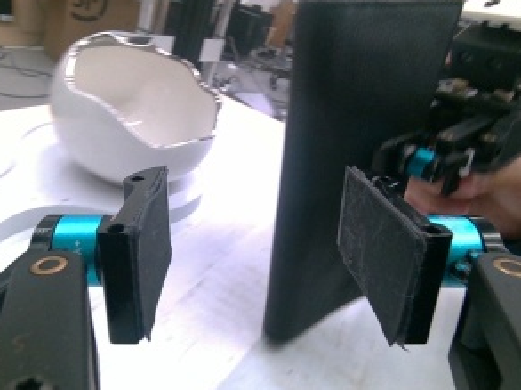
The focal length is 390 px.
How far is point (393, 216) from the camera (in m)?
0.085
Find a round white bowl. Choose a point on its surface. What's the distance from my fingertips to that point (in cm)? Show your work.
Where the fingertips would meet: at (255, 219), depth ≈ 11.4 cm
Round white bowl: at (134, 105), depth ≈ 36.1 cm
Ahead = object depth − fingertip depth = 36.1 − 11.4 = 24.7 cm
Right of the fingertips ≈ -9.2 cm
Down from the fingertips ≈ -9.0 cm
Straight-line distance = √(ahead² + right² + down²) = √(24.7² + (-9.2)² + (-9.0)²) = 27.9 cm
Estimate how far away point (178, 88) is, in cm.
35.3
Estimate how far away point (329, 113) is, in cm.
17.5
